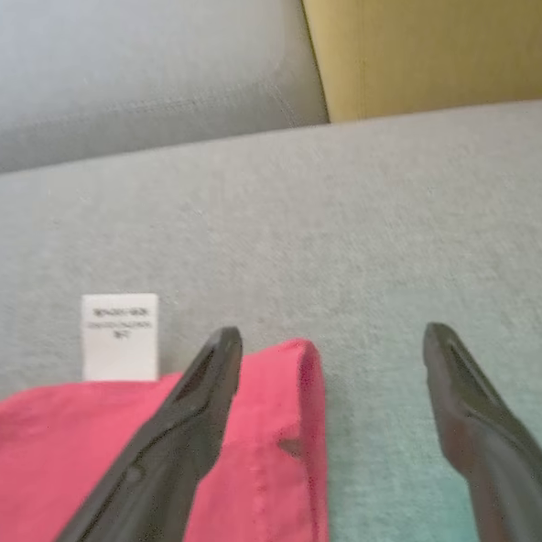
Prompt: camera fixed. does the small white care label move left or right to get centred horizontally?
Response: Right

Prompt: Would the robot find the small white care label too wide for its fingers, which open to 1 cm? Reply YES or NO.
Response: YES

